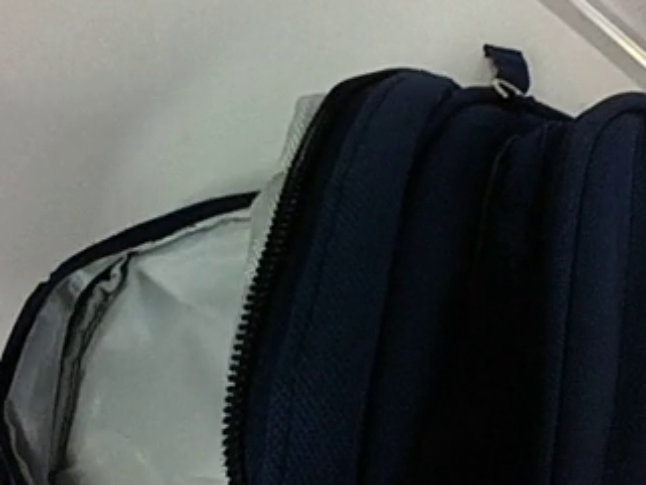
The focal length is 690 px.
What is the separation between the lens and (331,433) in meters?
0.097

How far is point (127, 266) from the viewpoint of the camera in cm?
34.7

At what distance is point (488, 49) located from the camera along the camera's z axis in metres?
0.408

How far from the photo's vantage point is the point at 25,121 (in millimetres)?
361

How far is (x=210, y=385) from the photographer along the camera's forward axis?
0.336 meters

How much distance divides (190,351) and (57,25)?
21.0 centimetres

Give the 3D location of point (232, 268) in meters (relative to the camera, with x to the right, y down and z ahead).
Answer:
(-0.046, 0.013, 0.353)

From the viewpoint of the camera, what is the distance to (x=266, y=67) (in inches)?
15.31

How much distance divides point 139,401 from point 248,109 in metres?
0.168

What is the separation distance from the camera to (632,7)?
0.433m

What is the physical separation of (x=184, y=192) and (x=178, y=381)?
99 mm

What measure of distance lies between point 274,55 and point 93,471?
0.248 meters

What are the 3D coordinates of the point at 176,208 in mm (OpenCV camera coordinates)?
(-77, -18, 359)

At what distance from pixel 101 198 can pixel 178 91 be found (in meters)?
0.074

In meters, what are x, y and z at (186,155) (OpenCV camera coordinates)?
(-0.074, -0.047, 0.368)

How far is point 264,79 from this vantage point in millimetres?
386

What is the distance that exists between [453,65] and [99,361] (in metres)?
0.263

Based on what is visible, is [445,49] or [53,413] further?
[445,49]

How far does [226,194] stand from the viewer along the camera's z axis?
0.365 m
